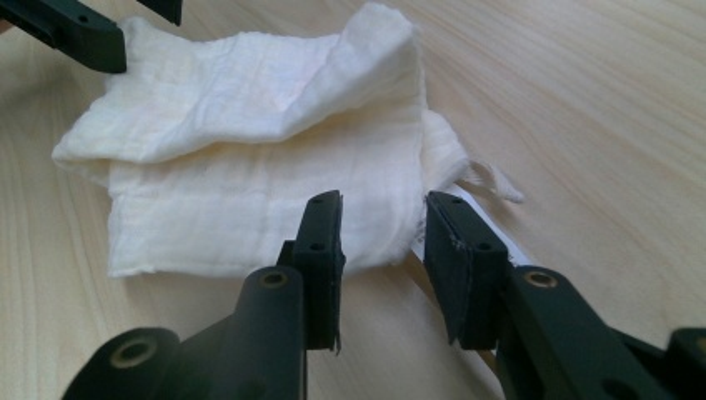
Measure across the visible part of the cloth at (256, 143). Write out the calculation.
Real size ≈ 15.2 cm
Edge pixels: (54, 156), (452, 131)
Size in the image = √((452 - 54)² + (156 - 131)²) = 399 px
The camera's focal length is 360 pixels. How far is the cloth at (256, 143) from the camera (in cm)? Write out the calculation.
Distance = focal length × real size / size in the image = 360 × 15.2 / 399 = 13.7 cm
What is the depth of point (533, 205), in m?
0.133
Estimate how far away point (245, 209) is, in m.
0.119
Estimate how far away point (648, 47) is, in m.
0.159
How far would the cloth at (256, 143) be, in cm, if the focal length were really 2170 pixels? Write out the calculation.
Distance = focal length × real size / size in the image = 2170 × 15.2 / 399 = 82.7 cm
